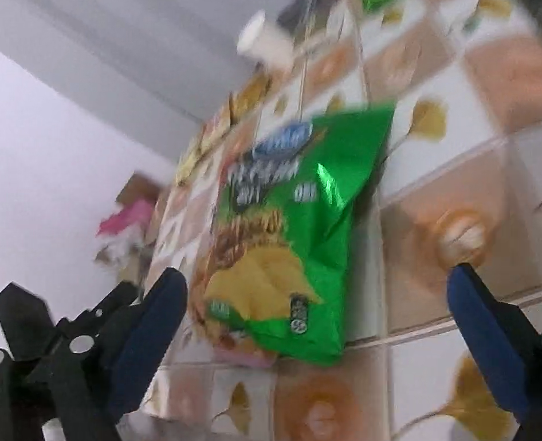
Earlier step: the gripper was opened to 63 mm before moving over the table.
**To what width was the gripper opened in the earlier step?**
63 mm

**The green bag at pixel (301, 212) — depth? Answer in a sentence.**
As far as I can tell, the green bag at pixel (301, 212) is 23.9 cm from the camera.

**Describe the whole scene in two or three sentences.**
A shiny green packet lies on a surface with a tile-like pattern in white and brownish tones. Dark gripper fingers reach in from the left and right edges, and the background is blurred, with a pink item off to the left.

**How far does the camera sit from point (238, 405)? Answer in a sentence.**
The z-distance from the camera to point (238, 405) is 28.2 cm.

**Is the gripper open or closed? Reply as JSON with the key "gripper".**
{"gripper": "open"}

